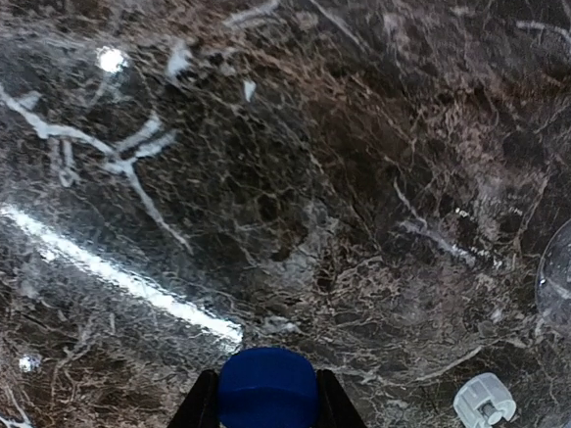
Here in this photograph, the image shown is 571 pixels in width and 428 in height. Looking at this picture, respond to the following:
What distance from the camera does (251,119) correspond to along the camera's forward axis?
12.7 cm

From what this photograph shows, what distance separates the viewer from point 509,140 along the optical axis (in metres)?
0.135

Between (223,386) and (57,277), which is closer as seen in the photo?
(223,386)

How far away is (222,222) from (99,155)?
0.061 m

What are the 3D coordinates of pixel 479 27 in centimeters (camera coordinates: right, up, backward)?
(9.2, 8.6, -12.3)

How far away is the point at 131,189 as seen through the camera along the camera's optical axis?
130 millimetres

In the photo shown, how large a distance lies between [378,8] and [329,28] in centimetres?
2.5

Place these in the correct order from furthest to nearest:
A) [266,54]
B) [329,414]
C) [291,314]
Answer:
[291,314], [266,54], [329,414]

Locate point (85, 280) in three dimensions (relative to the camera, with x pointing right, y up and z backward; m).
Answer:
(-0.094, -0.032, -0.137)

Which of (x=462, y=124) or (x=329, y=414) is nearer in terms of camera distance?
(x=329, y=414)

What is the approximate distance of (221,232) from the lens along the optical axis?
0.136 meters

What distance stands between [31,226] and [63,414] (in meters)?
0.127

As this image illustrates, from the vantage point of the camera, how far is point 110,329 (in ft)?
0.468

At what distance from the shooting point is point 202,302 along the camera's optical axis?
142 millimetres

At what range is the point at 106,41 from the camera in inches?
4.55

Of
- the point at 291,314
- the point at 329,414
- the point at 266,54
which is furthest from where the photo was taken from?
the point at 291,314

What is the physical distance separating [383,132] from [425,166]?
0.079ft

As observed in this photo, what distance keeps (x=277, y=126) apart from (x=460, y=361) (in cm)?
15.9

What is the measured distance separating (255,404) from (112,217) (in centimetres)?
9.9

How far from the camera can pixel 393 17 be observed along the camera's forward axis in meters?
0.121

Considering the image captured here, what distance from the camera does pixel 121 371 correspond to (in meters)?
0.148

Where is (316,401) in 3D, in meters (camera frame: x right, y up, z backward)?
(0.009, -0.049, -0.078)
